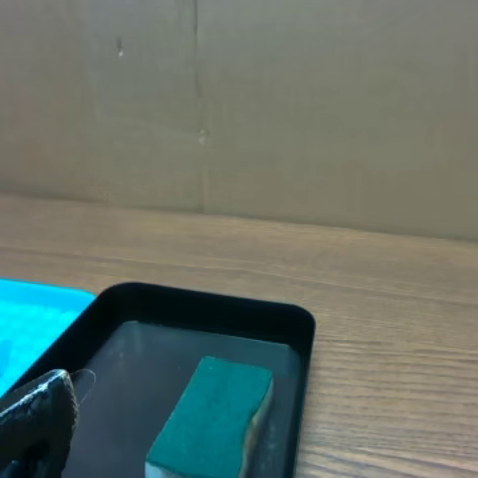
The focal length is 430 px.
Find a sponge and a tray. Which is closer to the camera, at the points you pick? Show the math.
Sponge: at (201, 449), depth ≈ 25.1 cm
Tray: at (133, 345), depth ≈ 37.3 cm
Depths: 25.1 < 37.3
Closer to the camera: sponge
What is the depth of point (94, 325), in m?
0.358
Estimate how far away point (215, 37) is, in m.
0.539
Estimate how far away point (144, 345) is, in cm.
37.4
